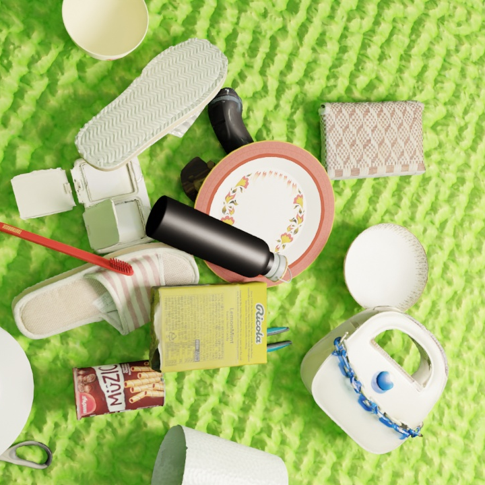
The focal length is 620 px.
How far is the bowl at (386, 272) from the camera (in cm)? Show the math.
Opposite edges: (386, 223), (386, 306)
Real span across the view ≈ 13.3 cm
Apparent span = 306 - 223 = 83 px
Distance from the camera = focal length × real span / apparent span = 620 × 13.3 / 83 = 99.3 cm
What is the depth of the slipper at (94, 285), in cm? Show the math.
Opposite edges: (20, 332), (196, 261)
Real span across the view ≈ 26.4 cm
Apparent span = √((196 - 20)² + (332 - 261)²) = 190 px
Distance from the camera = focal length × real span / apparent span = 620 × 26.4 / 190 = 86.1 cm
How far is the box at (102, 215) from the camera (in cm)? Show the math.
Opposite edges: (16, 205), (150, 205)
Real span across the view ≈ 18.4 cm
Apparent span = 150 - 16 = 134 px
Distance from the camera = focal length × real span / apparent span = 620 × 18.4 / 134 = 85.1 cm
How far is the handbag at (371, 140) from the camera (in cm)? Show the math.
Opposite edges: (321, 140), (422, 140)
Real span across the view ≈ 16.6 cm
Apparent span = 422 - 321 = 101 px
Distance from the camera = focal length × real span / apparent span = 620 × 16.6 / 101 = 101.9 cm
